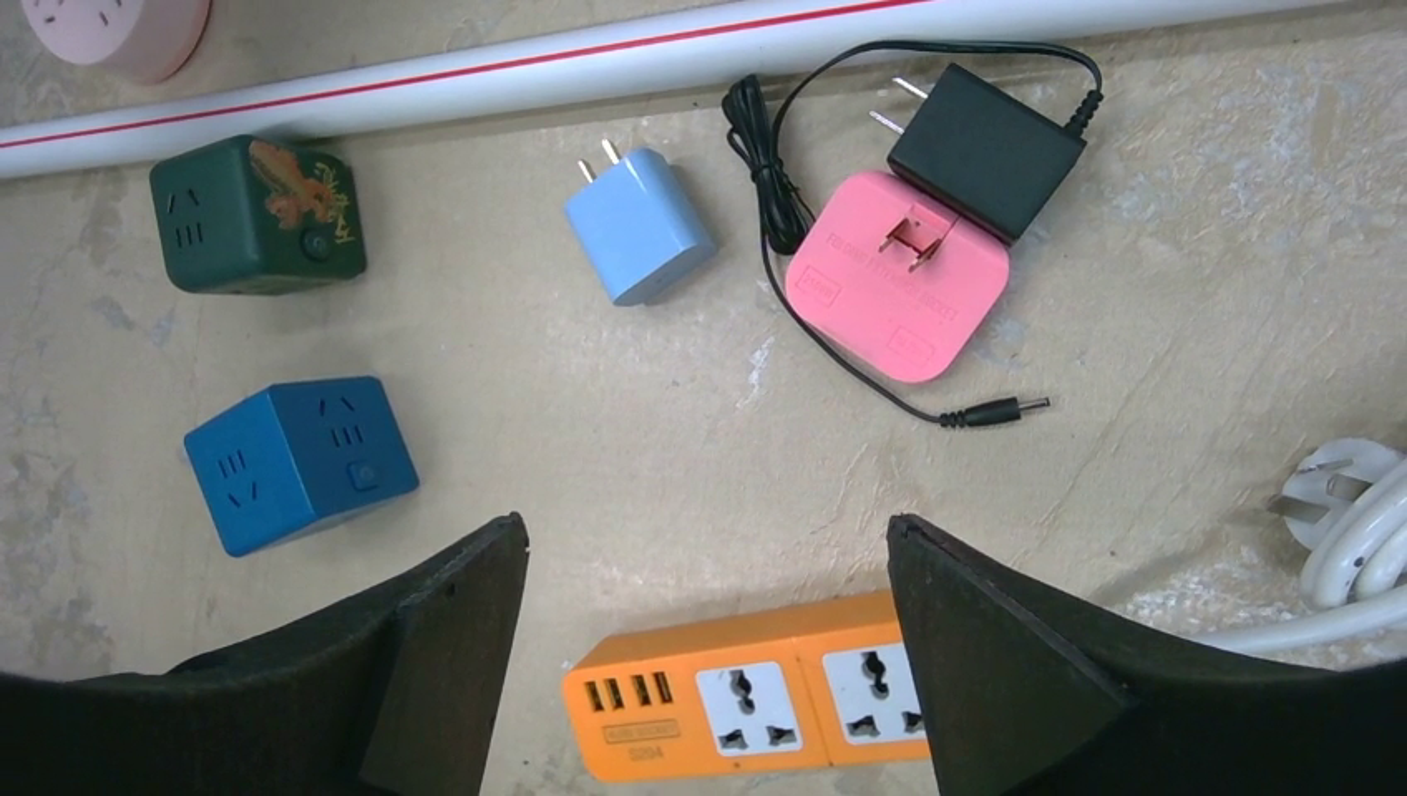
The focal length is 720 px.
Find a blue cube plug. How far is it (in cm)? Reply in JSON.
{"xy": [301, 456], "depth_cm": 28.9}
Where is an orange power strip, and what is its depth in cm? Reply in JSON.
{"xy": [774, 689], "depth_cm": 25.6}
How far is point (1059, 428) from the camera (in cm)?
24.3
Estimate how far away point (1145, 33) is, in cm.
22.1
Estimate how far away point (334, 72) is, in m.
0.308
